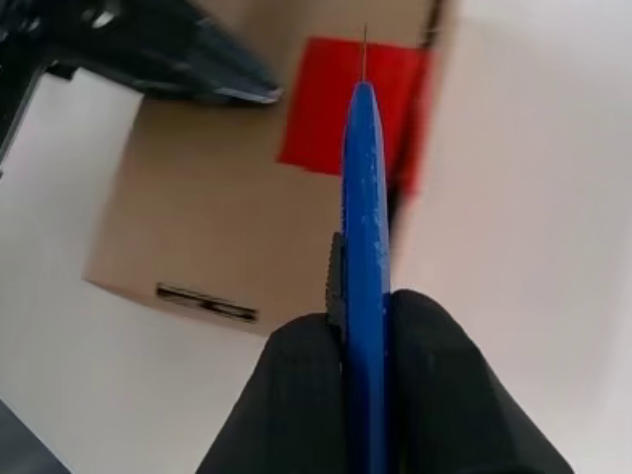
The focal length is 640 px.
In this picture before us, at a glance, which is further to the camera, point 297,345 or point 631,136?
point 631,136

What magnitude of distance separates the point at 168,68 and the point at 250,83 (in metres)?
0.024

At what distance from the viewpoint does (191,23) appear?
189 mm

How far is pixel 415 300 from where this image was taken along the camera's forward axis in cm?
8.6

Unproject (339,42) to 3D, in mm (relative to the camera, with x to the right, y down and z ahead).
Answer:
(7, -56, 190)

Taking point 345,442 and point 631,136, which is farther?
point 631,136

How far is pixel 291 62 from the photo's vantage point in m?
0.195

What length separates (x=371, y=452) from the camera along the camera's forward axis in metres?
0.066

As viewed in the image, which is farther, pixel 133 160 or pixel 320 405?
pixel 133 160

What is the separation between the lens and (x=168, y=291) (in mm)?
189

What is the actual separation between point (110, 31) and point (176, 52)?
0.019 meters

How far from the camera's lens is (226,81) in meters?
0.190

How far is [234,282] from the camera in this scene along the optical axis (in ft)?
0.601

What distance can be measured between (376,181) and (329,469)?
5.1 cm

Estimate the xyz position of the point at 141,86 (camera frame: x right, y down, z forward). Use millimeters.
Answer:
(-53, -46, 199)

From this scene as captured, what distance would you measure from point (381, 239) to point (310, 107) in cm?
10.6

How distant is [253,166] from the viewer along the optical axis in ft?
0.622

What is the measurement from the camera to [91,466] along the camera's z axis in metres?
0.275

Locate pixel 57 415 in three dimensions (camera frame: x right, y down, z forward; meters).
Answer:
(-0.117, 0.081, 0.285)

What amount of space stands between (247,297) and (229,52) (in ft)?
0.232
